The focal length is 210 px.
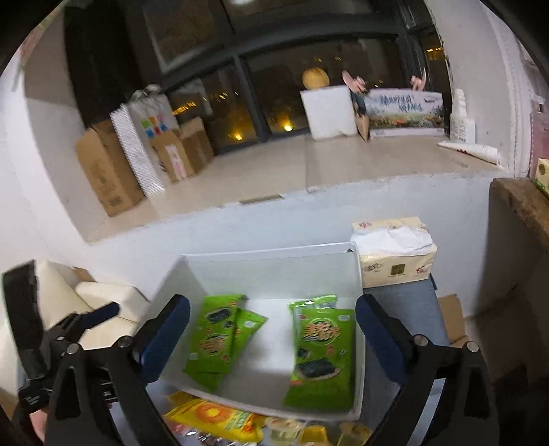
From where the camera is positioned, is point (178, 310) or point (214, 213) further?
point (214, 213)

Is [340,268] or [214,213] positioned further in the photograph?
[214,213]

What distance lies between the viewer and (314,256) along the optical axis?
0.281m

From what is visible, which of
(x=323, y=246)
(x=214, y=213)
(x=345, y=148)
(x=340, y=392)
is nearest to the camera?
(x=340, y=392)

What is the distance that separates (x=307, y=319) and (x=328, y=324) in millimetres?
34

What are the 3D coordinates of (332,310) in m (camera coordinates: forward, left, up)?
(0.284, -0.090, -0.107)

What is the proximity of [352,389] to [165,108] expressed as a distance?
1.111m

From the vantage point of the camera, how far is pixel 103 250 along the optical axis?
2.082 feet

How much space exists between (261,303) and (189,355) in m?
0.157

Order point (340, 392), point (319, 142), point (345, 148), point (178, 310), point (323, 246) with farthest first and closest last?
point (319, 142) → point (345, 148) → point (323, 246) → point (340, 392) → point (178, 310)

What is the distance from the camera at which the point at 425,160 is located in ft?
1.197

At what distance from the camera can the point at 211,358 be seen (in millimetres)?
273

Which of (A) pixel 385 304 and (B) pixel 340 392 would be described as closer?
(B) pixel 340 392

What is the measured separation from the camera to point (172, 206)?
553 millimetres

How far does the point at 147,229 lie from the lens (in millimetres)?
517

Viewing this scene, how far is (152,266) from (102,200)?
466mm

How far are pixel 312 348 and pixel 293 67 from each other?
0.926 meters

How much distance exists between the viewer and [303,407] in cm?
18.8

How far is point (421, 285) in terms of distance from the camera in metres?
0.288

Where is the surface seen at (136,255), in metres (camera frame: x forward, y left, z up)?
(0.600, 0.449, -0.059)

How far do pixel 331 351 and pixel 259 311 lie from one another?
0.491 feet

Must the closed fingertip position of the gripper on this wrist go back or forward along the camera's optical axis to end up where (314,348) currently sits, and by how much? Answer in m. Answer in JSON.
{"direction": "forward", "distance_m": 0.118}

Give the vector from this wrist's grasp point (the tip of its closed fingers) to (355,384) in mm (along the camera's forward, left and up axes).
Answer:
(51, -94, -128)

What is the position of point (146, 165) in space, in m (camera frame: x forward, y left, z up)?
(0.681, 0.479, 0.277)

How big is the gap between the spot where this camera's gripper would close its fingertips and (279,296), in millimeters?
232

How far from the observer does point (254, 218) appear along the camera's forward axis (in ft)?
1.449

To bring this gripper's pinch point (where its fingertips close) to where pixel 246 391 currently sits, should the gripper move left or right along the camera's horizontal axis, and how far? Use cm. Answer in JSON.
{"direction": "left", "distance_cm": 3.4}
